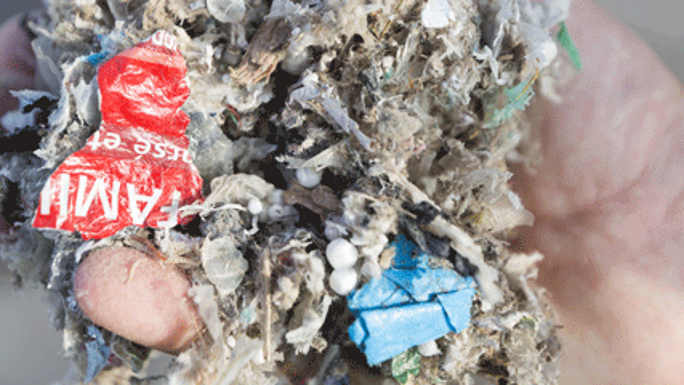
Q1. What is the direct line distance between the blue plastic fragment at <409, 303> and the tangled debris clump at <289, 146> (m)? Number only.
A1. 0.04

Q2. Does a 0.06 meters opening suffice to grasp the blue plastic fragment at <409, 303> across its width?
A2. yes

Q3. Please tell me how long the crumpled red packaging at <128, 149> is. [m] Number only.
A3. 0.04

